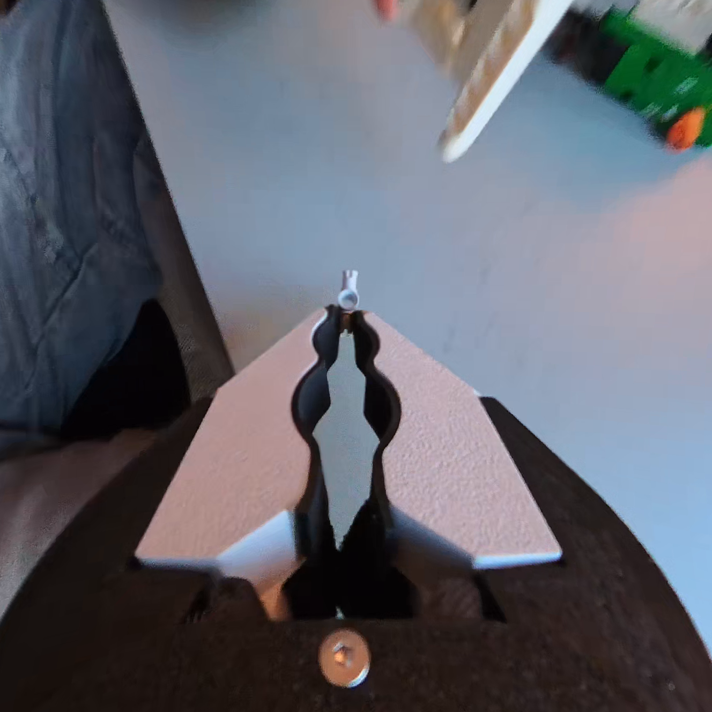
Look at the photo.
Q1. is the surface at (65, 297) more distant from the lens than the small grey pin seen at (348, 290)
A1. yep

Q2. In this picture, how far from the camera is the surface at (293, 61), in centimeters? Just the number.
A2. 20.5

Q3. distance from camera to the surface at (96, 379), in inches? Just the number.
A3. 16.6

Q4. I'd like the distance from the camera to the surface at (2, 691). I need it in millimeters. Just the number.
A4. 50

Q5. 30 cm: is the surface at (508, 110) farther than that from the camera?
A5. nope

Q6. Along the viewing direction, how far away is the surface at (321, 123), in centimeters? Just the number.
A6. 19.8

